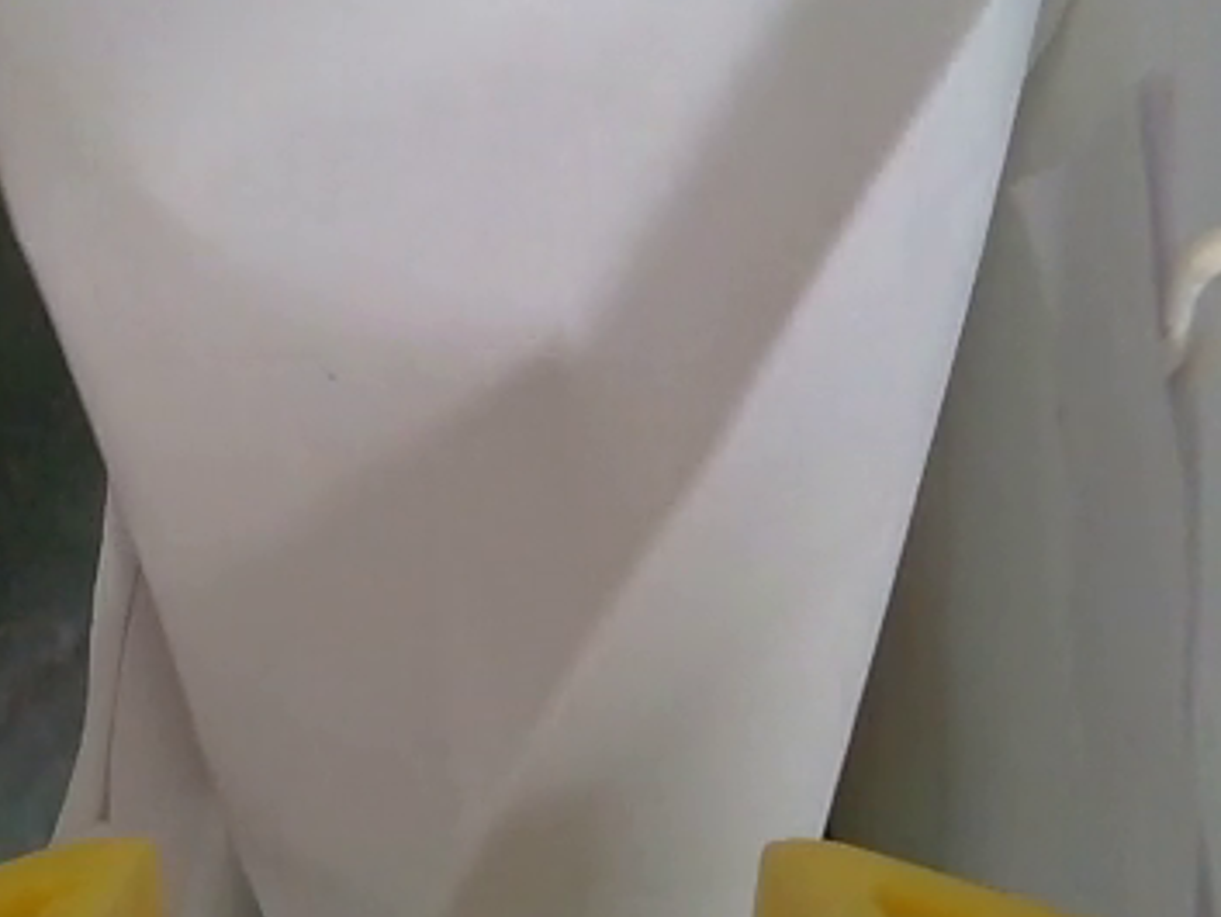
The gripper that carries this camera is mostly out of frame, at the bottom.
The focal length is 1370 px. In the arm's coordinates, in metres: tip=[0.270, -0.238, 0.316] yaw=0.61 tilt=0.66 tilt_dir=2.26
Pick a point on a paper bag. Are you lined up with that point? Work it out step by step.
Paper bag: at (527, 74)
Going straight down, the gripper lands at: (534, 733)
Error right in the picture ≈ 0.006 m
Error up in the picture ≈ 0.070 m
Picture right, in the arm's axes = (cos(yaw), sin(yaw)) = (cos(0.61), sin(0.61)) = (0.820, 0.573)
Picture up, in the arm's axes = (-sin(yaw), cos(yaw)) = (-0.573, 0.820)
Move = error right × picture right + error up × picture up = 0.006 × (0.820, 0.573) + 0.070 × (-0.573, 0.820) = (-0.035, 0.061) m
Target = tip + move = (0.270, -0.238) + (-0.035, 0.061) = (0.235, -0.177) m
Distance to move = √((-0.035)² + 0.061²) = 0.070 m
Lined up (within 0.02 m)? 0.070 ≥ 0.02, so no
